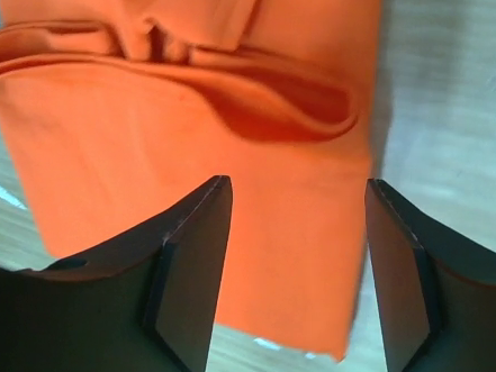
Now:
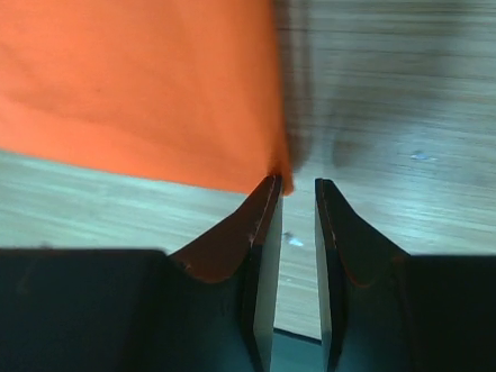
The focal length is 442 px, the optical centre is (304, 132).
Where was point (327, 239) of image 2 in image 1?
on the gripper
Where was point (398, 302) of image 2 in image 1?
on the gripper
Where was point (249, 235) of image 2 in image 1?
on the gripper
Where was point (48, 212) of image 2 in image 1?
hidden
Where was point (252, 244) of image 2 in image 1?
on the gripper
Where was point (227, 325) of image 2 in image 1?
on the gripper
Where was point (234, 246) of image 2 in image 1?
on the gripper
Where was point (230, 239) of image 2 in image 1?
on the gripper
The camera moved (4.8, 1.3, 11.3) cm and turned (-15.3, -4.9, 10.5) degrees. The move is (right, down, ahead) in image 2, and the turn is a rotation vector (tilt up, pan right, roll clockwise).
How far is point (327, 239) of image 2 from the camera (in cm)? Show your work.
Same point in image 1: it moves with the camera, so can't triangulate
Depth by eye ≈ 9.0 cm
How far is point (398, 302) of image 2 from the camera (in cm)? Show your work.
Same point in image 1: it moves with the camera, so can't triangulate
Depth by eye ≈ 3.6 cm
